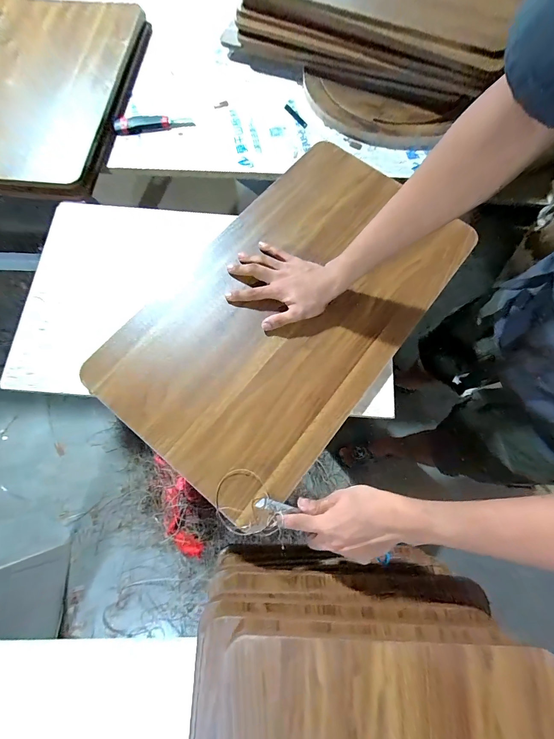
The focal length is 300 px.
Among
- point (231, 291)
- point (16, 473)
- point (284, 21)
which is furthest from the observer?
point (16, 473)

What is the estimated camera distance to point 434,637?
35.9 cm

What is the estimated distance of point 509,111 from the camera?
0.31m

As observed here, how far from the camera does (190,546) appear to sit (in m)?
1.19

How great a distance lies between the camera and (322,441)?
1.568 ft

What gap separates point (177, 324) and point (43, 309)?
0.24 m

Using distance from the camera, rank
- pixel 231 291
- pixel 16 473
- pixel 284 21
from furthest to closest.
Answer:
1. pixel 16 473
2. pixel 284 21
3. pixel 231 291

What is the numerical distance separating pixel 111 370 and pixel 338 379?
1.232ft

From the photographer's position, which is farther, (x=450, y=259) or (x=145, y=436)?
(x=450, y=259)

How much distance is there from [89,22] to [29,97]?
232 mm

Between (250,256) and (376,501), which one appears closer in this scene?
(376,501)

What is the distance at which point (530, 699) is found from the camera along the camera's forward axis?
0.34 meters

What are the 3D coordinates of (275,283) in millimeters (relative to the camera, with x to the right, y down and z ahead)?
(-3, -149, 523)

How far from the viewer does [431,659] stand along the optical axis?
34.3 centimetres

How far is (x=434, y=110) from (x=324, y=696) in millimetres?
1177

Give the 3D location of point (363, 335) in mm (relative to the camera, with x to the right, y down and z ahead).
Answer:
(151, -59, 529)

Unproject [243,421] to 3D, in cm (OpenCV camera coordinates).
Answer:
(-5.3, 8.4, 48.4)

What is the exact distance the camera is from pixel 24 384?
502 mm

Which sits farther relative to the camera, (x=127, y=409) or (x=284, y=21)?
(x=284, y=21)

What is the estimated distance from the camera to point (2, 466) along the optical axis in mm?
1267

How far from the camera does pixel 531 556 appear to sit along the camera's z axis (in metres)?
0.33

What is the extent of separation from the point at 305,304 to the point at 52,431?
4.694 feet

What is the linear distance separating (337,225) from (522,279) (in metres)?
0.33
